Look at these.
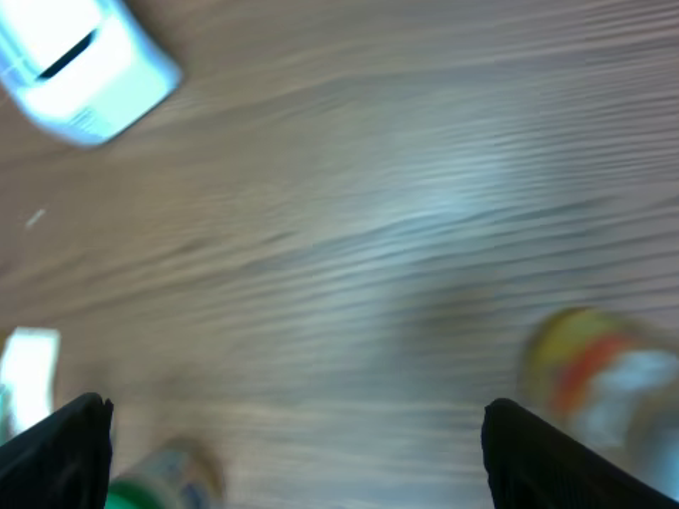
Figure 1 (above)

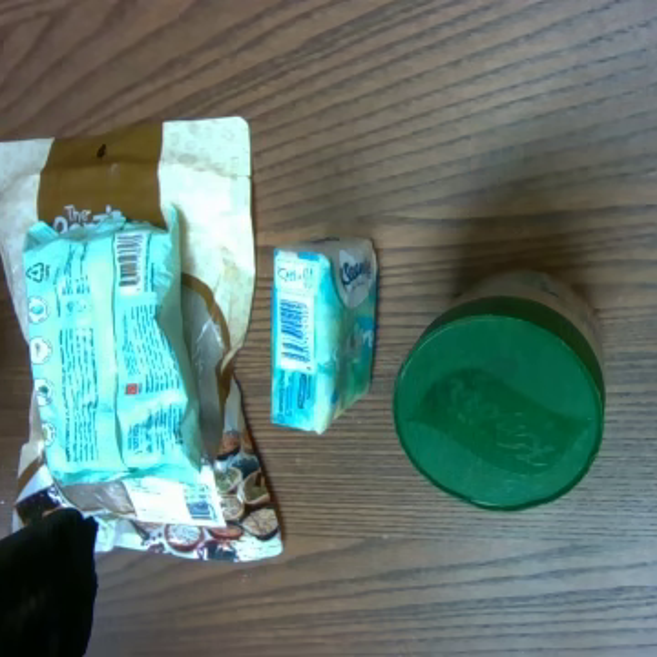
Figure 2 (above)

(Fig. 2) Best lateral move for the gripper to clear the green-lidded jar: left.
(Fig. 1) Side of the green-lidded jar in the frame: left.
